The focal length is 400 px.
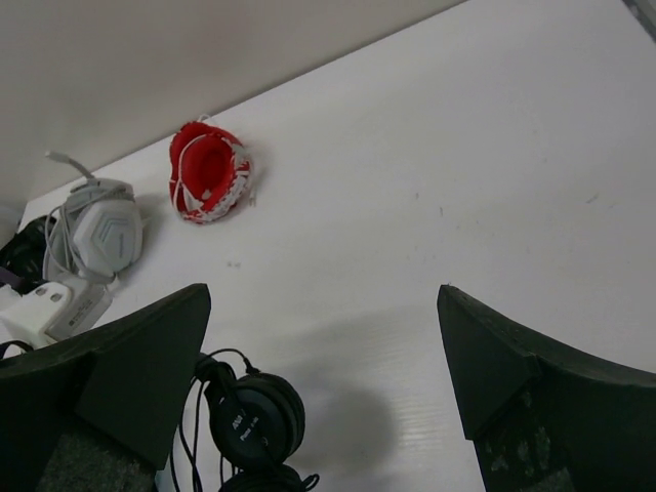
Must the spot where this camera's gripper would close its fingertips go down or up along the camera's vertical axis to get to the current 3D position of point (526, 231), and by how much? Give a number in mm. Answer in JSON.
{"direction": "up", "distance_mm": 31}

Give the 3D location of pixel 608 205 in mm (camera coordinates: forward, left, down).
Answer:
(387, -264, -37)

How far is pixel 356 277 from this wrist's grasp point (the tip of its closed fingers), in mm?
319

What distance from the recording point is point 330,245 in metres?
0.50

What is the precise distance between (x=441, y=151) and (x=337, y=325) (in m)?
0.24

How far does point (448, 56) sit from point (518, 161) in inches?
7.84

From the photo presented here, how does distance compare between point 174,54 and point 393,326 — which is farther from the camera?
point 174,54

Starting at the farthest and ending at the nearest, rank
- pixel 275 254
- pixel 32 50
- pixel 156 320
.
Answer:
pixel 32 50 → pixel 275 254 → pixel 156 320

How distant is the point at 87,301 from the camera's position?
269mm

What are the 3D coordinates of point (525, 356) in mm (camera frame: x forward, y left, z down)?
(82, -39, 23)

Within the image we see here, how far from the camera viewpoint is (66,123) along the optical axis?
0.69 metres

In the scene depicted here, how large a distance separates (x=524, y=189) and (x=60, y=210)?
67.9cm

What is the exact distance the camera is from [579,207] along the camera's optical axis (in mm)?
397

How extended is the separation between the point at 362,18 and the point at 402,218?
0.32 metres

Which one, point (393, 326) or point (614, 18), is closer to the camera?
point (393, 326)

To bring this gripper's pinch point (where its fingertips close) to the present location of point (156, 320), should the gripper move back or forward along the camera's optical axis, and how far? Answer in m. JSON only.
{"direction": "back", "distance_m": 0.043}

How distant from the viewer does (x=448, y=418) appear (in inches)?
14.47

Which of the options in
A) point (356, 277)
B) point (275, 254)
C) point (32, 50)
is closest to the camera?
point (356, 277)

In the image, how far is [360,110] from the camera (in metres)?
0.57

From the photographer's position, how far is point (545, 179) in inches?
16.62

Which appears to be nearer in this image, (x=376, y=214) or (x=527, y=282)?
(x=527, y=282)

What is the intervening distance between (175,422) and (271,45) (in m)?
0.60

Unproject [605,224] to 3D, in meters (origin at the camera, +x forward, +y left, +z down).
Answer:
(0.381, -0.257, -0.017)

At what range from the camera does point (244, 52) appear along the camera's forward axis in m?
0.61

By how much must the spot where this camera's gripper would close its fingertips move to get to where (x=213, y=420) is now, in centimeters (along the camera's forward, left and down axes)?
(14.3, 8.4, 11.1)

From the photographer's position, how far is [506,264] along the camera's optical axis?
40.2cm

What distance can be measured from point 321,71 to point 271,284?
35.5 centimetres
